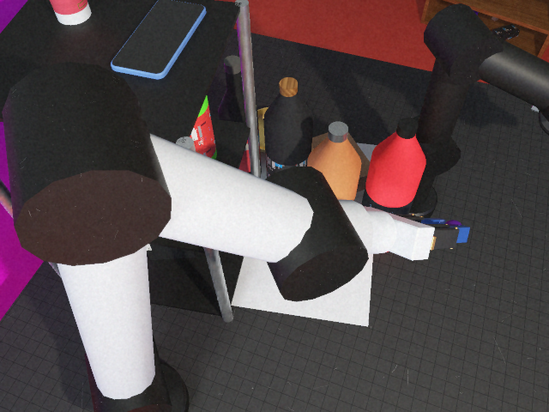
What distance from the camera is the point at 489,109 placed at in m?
1.203

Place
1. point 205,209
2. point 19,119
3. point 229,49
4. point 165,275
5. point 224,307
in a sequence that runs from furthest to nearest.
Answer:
point 229,49 > point 165,275 > point 224,307 > point 205,209 > point 19,119

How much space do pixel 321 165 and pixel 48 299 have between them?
57.6cm

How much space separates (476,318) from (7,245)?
3.200ft

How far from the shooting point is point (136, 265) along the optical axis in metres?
0.438

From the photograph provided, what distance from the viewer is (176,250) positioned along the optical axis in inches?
37.29

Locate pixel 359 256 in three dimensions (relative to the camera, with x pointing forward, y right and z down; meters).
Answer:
(0.512, 0.088, 0.052)

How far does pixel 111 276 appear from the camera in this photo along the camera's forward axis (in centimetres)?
42.1

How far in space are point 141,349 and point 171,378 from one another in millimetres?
271

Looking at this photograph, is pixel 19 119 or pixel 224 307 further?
pixel 224 307

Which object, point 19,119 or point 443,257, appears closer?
point 19,119

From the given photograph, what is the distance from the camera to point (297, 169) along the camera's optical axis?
536 millimetres

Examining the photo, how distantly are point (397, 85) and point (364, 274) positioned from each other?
55.3cm

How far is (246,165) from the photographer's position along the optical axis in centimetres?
103.3

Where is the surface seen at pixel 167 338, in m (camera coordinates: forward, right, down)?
(0.887, -0.191, 0.237)

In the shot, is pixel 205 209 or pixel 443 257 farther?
pixel 443 257

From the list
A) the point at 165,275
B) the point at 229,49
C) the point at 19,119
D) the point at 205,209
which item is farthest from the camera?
the point at 229,49

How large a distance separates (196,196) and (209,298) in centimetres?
56.4

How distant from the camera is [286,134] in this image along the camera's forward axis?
0.847 meters

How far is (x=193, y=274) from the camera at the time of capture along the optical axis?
3.126 ft

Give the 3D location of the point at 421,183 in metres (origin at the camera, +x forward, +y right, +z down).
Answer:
(0.938, 0.278, -0.043)

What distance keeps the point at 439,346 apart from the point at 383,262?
185 mm

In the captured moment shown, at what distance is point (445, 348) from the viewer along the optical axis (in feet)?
2.841
